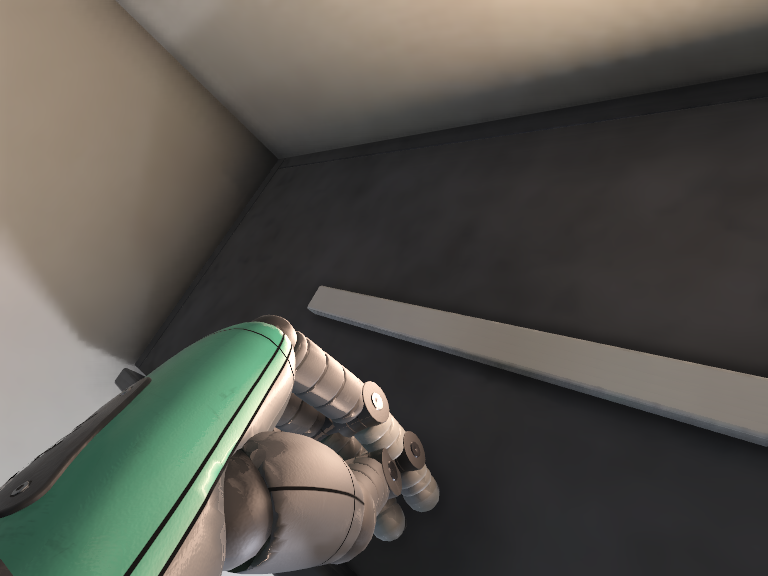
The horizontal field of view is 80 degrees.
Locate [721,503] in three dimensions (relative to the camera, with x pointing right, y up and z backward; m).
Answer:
(0.105, -0.067, -0.143)

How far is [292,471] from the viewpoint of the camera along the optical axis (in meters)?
0.095

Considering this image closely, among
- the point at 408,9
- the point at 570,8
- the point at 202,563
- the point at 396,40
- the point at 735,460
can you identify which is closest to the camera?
the point at 202,563

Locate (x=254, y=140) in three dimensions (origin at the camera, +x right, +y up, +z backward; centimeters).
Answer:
(-15.5, 17.6, -54.6)

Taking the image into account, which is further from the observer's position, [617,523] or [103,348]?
[103,348]

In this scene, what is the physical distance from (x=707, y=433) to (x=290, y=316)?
270 millimetres

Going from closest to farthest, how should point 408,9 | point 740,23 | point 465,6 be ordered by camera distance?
point 740,23 → point 465,6 → point 408,9

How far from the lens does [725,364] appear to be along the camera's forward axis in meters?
0.162

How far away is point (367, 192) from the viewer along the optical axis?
15.21 inches

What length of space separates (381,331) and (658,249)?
0.148m

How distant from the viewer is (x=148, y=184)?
1.563 feet

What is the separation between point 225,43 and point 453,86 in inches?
8.87

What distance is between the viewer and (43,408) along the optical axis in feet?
1.441

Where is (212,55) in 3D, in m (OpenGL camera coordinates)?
(-0.165, 0.224, -0.439)

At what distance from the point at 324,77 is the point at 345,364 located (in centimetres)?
24.9

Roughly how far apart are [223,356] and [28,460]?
0.467m

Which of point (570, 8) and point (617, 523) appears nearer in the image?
point (617, 523)

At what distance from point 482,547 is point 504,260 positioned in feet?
0.462

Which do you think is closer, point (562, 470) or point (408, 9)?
point (562, 470)

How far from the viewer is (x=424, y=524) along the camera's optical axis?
19.7cm

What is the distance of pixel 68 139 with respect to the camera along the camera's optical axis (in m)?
0.427

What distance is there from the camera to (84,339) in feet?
1.493

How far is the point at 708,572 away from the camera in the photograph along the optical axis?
13.6 cm
